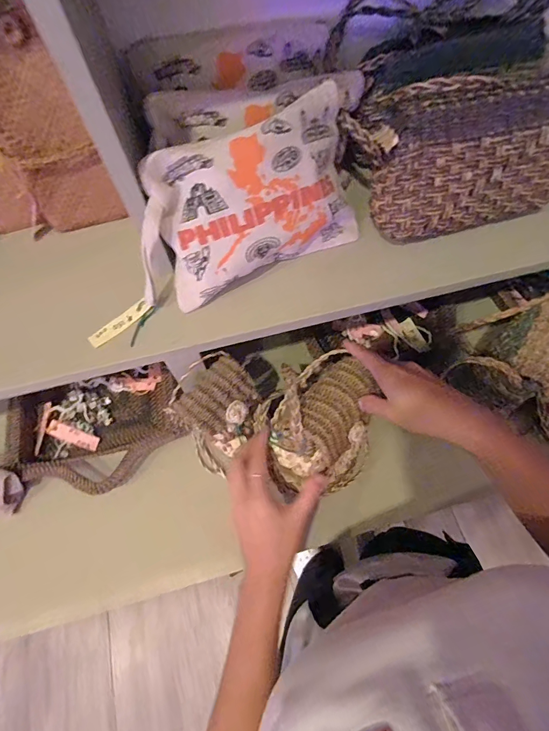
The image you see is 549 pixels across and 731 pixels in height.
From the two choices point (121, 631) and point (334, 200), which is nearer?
point (334, 200)

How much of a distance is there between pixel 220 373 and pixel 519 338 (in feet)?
1.073

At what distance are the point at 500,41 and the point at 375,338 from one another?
14.48 inches

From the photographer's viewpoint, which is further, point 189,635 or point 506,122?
point 189,635

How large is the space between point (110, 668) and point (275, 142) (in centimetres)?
157.6

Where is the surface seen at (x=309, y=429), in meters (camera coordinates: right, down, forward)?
(0.036, 0.065, 0.391)

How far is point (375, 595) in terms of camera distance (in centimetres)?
34.3

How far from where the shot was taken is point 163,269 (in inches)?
16.95

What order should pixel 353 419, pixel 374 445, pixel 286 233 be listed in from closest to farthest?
1. pixel 286 233
2. pixel 353 419
3. pixel 374 445

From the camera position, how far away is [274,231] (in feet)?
1.226

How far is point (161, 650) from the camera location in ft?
4.140

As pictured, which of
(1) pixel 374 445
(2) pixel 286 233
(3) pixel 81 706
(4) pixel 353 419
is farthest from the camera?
(3) pixel 81 706

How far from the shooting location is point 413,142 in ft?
1.139

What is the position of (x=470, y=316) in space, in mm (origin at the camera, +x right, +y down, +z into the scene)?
(316, -80, 615)

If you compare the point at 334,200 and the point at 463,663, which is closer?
the point at 463,663

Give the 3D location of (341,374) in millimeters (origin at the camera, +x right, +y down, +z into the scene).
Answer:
(78, 11, 444)

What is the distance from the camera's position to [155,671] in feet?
4.073

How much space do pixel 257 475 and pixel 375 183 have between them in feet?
1.064

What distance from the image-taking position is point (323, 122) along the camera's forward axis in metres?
0.371

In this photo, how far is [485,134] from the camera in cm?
36.0

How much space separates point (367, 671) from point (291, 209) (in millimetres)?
367

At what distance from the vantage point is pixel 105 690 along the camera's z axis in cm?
121.4

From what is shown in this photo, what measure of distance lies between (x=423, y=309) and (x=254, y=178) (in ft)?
1.212
